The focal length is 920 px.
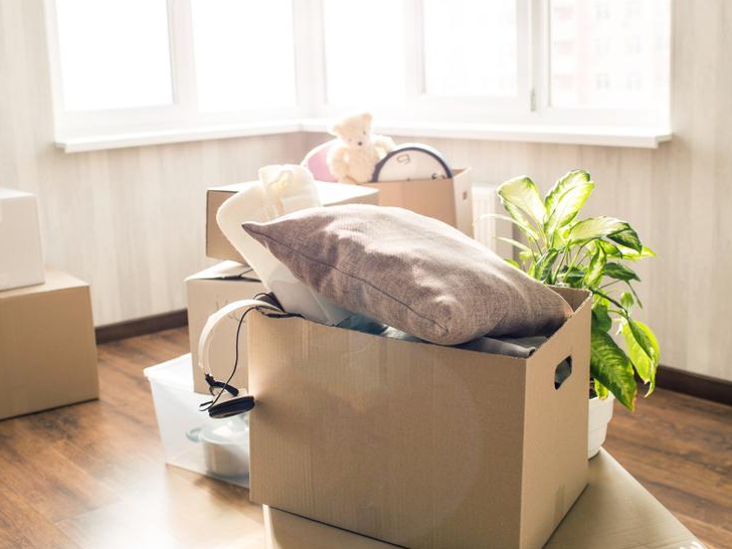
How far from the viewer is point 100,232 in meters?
3.45

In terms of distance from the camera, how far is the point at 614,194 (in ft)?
9.43

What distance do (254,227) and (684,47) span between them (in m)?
1.93

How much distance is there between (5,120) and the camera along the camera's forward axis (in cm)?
316

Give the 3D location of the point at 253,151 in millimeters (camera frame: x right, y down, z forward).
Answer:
(-471, -518, 3865)

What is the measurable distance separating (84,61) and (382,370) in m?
2.70

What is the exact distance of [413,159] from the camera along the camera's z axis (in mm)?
2626

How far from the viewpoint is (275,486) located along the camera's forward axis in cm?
119

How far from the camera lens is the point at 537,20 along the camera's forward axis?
3055mm

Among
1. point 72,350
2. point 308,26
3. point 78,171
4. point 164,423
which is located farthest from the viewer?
point 308,26

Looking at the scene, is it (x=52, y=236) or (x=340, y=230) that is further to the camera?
(x=52, y=236)

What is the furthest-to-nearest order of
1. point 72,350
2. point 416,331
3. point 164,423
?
point 72,350 > point 164,423 > point 416,331

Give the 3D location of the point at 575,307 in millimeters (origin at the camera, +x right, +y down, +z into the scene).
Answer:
(283, 44, 1251)

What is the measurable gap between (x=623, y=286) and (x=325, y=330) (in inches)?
81.6

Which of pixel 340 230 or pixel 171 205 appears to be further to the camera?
pixel 171 205

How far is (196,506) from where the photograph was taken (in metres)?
2.15

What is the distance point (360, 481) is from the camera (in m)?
1.11

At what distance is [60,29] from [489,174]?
5.34ft

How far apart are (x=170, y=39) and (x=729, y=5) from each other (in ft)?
6.82

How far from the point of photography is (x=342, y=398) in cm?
110

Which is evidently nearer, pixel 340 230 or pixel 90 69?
pixel 340 230

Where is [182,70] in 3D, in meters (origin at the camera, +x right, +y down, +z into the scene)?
(-0.73, -0.81, 3.64)

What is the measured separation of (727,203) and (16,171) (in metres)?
2.33
